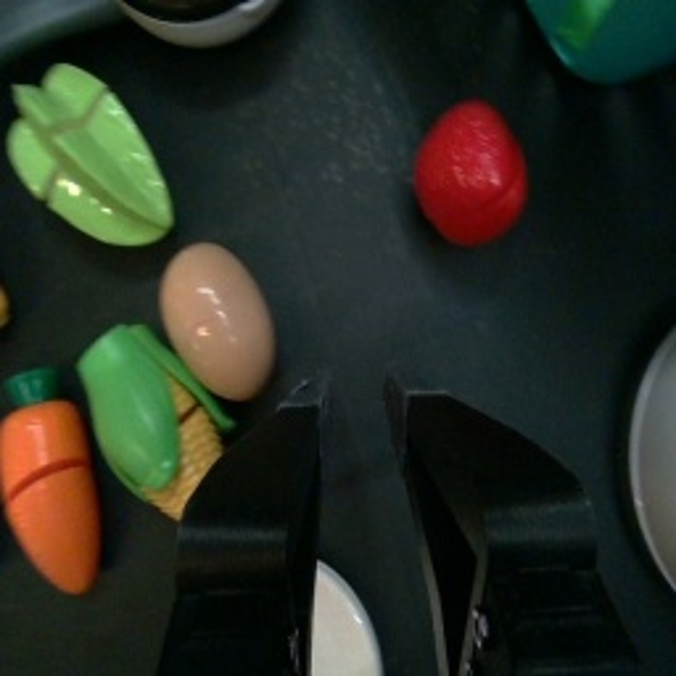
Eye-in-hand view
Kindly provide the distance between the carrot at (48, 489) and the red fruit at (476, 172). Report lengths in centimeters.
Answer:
21.1 centimeters.
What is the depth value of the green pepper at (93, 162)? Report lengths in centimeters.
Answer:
18.7 centimeters.
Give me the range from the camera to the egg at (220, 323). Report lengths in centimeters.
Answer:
17.5 centimeters.
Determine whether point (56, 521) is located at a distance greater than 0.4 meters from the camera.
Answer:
No.
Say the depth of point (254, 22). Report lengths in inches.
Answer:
7.9 inches.
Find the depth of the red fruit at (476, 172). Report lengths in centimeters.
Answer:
17.4 centimeters.
